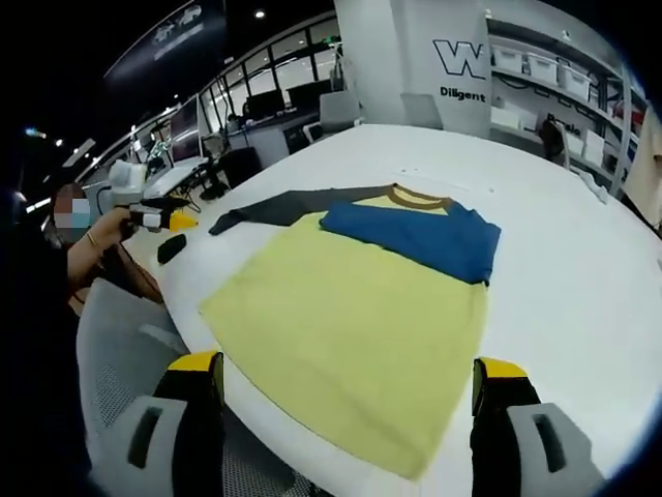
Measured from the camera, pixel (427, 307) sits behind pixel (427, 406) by 79 millimeters.
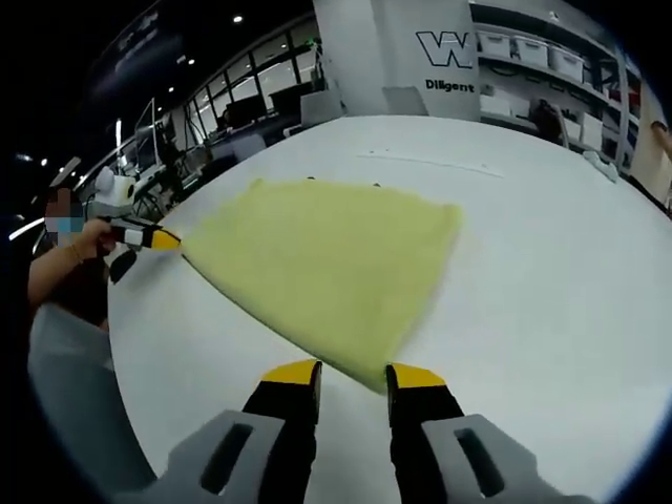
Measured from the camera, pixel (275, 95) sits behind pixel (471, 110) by 1060 millimeters.
